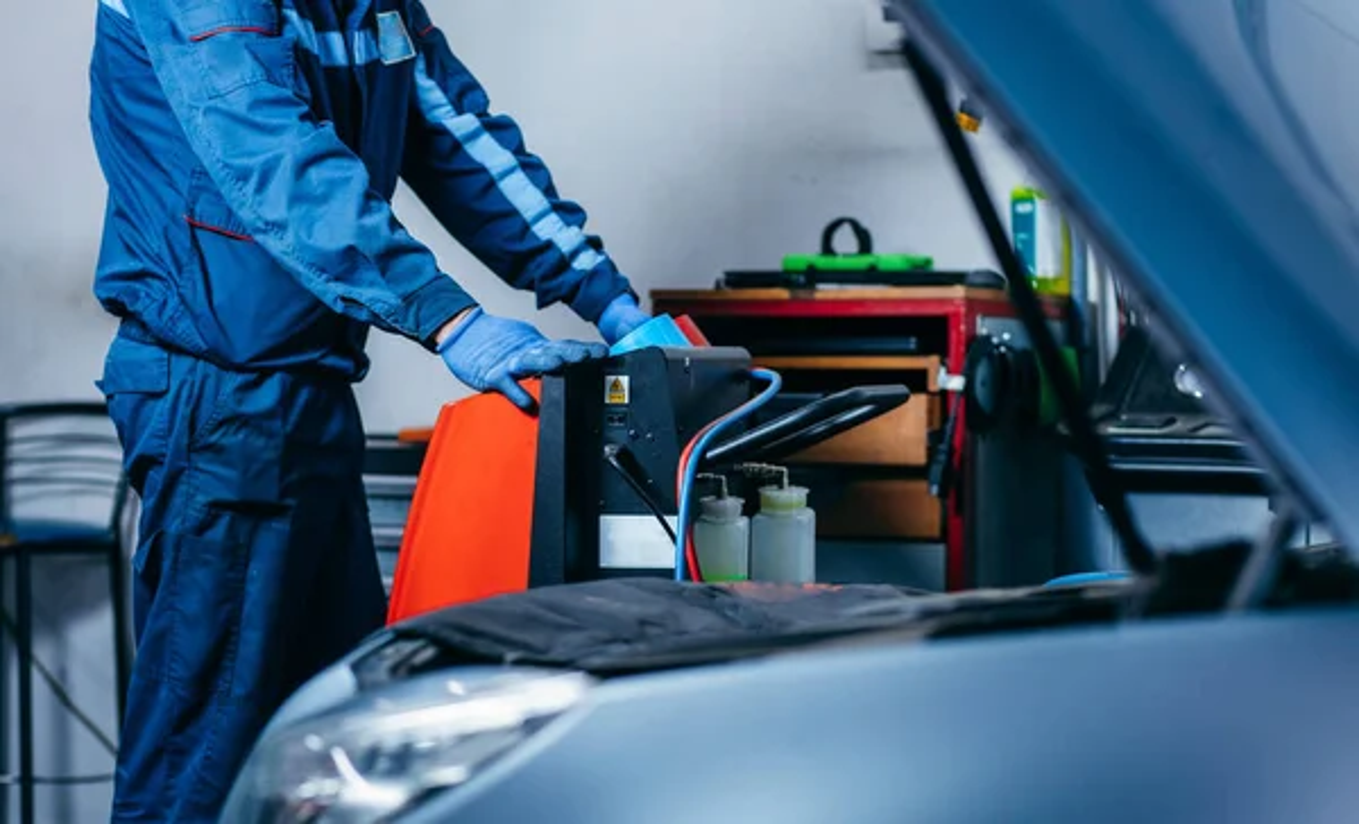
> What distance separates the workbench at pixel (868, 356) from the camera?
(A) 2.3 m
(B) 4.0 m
B
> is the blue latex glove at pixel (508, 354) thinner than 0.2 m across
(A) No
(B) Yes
B
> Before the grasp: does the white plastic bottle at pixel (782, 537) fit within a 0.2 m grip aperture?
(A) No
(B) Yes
B
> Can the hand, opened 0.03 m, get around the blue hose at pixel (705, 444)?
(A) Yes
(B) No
A
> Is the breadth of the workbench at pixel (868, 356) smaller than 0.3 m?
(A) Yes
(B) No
B
